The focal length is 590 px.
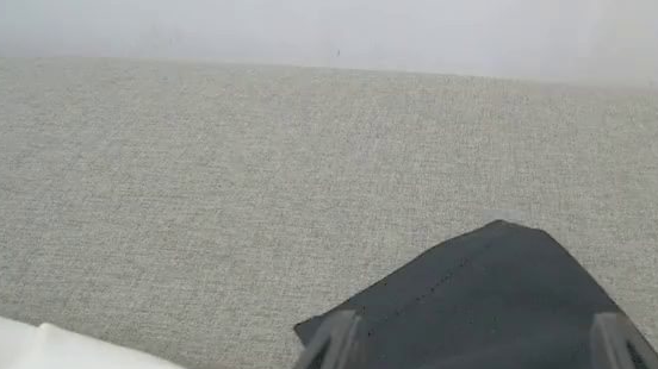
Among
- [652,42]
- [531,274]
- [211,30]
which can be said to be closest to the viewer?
[531,274]

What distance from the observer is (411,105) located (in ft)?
1.141

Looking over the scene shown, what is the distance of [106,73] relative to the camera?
41.1 centimetres

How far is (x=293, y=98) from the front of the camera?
14.36 inches

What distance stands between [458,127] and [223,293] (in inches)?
6.11

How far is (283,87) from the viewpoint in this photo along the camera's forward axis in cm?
38.0

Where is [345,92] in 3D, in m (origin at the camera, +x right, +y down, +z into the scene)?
(0.010, -0.055, 0.370)

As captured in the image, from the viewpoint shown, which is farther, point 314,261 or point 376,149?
point 376,149

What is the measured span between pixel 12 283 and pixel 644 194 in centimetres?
27.8

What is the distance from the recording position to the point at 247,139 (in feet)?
1.078

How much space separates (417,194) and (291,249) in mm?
65

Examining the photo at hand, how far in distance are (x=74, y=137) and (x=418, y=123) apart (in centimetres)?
17.6

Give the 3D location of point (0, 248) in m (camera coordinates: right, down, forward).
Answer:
(-0.134, 0.028, 0.279)

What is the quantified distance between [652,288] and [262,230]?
170 millimetres

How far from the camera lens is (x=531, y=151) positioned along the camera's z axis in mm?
301

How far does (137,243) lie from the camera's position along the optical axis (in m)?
0.272

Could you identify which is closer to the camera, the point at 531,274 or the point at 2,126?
the point at 531,274

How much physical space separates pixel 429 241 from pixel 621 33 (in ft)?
1.040

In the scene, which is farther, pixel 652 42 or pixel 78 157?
pixel 652 42

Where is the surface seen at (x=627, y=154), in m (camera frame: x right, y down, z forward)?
(0.158, -0.018, 0.293)

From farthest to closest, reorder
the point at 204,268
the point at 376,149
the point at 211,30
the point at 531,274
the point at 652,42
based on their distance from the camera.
the point at 211,30
the point at 652,42
the point at 376,149
the point at 204,268
the point at 531,274

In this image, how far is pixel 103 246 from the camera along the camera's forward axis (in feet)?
0.897

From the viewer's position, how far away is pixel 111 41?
1.922ft
